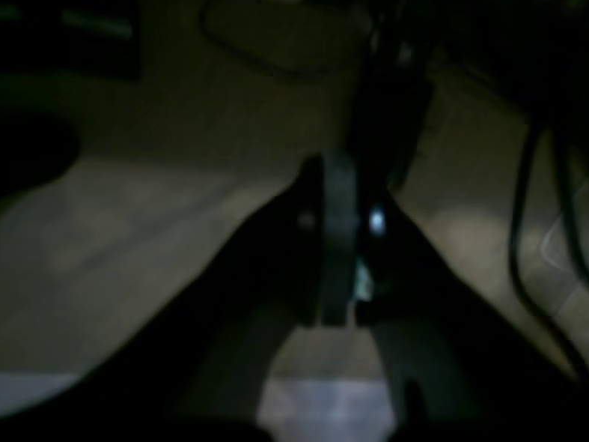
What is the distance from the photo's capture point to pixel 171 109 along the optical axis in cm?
65.7

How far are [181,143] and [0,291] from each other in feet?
1.644

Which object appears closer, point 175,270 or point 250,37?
point 250,37

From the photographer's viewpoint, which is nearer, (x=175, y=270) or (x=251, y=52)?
(x=251, y=52)

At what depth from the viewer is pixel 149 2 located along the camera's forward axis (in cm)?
56.8

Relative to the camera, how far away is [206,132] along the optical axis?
0.679 meters

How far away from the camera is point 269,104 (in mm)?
652

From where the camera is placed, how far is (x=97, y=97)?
0.646 metres

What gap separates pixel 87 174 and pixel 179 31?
0.297 m

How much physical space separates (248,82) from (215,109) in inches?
2.72

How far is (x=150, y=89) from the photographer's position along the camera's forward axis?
0.640 metres

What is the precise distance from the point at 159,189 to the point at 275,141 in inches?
8.86

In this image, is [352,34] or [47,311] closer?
[352,34]

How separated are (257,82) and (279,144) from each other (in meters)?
0.107

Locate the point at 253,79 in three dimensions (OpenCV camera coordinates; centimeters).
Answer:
(-6.3, -21.9, 63.0)

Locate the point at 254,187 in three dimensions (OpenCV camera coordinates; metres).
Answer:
(-0.069, -0.060, 0.735)

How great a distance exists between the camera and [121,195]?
74.2 centimetres

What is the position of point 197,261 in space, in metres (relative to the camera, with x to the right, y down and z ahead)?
(-0.189, 0.080, 0.823)

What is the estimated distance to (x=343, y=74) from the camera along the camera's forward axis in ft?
2.044

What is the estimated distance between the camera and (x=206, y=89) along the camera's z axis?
2.097 feet

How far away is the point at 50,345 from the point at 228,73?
2.399 ft
